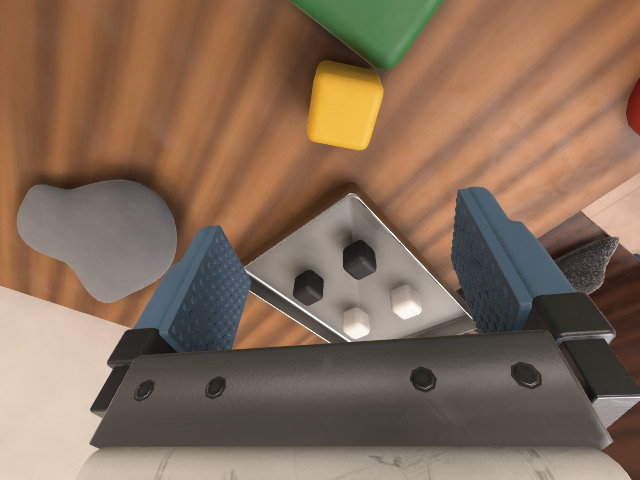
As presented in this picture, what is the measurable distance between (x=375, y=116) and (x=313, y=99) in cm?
5.1

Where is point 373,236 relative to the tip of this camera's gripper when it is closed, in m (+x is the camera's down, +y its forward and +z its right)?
(-0.006, 0.254, 0.061)

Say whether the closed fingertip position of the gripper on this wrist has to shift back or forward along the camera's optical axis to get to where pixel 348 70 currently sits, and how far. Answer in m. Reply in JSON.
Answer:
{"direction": "forward", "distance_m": 0.109}

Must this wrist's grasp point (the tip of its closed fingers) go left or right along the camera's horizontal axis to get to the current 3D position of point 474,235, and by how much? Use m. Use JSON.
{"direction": "right", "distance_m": 0.042}

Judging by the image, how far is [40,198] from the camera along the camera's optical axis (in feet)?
1.164

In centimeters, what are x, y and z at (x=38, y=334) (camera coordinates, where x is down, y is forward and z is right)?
(25.5, 80.9, -75.9)

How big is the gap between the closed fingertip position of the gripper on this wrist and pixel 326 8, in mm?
186

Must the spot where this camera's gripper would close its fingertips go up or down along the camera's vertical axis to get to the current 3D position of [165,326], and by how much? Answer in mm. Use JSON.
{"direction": "down", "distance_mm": 25}

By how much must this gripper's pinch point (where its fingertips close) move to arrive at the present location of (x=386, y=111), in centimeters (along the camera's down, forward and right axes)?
(-12.4, 15.5, 5.5)

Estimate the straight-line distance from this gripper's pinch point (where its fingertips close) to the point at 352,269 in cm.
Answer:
24.4

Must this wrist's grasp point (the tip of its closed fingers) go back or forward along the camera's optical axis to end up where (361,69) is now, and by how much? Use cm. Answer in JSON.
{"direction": "forward", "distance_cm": 11.9}

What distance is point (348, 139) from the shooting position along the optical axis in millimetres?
250

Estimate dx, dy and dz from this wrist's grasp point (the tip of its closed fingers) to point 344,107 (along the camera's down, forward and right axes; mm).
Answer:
(-104, 103, 11)

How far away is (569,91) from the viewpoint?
0.875 ft

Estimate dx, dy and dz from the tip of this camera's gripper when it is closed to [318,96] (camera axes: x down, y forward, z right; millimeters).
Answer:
(-111, 99, -9)

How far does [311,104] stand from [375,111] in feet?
0.166

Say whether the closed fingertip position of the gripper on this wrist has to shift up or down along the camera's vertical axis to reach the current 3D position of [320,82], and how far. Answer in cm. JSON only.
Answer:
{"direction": "up", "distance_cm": 11.8}

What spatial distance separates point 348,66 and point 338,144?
64 millimetres

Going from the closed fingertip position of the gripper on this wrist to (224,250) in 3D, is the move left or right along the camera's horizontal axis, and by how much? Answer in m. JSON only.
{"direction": "left", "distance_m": 0.049}

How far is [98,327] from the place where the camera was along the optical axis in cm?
89.4
